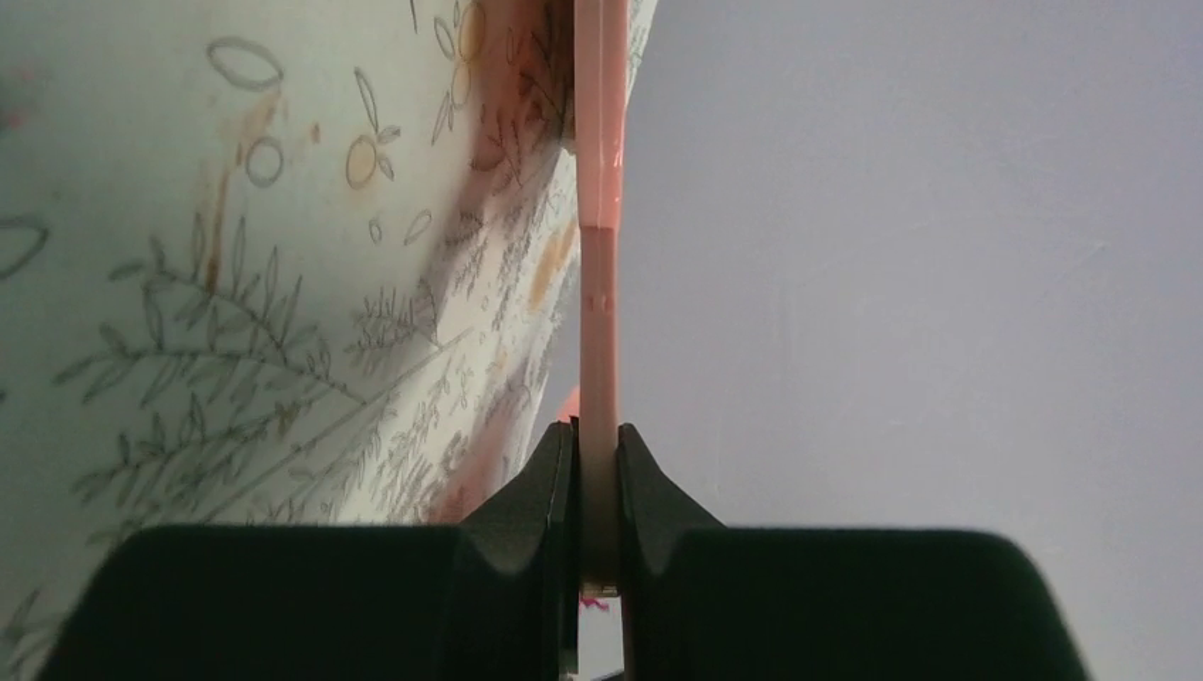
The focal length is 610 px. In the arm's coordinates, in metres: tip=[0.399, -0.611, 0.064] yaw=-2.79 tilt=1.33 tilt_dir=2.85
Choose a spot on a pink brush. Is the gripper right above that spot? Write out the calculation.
Pink brush: pixel (599, 440)
Spot straight below the gripper: (440, 374)
Error right in the image ≈ -0.001 m
Error up in the image ≈ 0.038 m (measured in the arm's xy plane; from this camera angle, the point appears below the landing spot)
Image right, in the arm's axes = (cos(yaw), sin(yaw)) = (cos(-2.79), sin(-2.79)) = (-0.939, -0.344)
Image up, in the arm's axes = (-sin(yaw), cos(yaw)) = (0.344, -0.939)
Move = error right × image right + error up × image up = -0.001 × (-0.939, -0.344) + 0.038 × (0.344, -0.939) = (0.014, -0.035) m
New position = tip + move = (0.399, -0.611) + (0.014, -0.035) = (0.413, -0.646) m
Length of the move = √(0.014² + (-0.035)²) = 0.038 m
Lined up (within 0.02 m)? 0.038 ≥ 0.02, so no
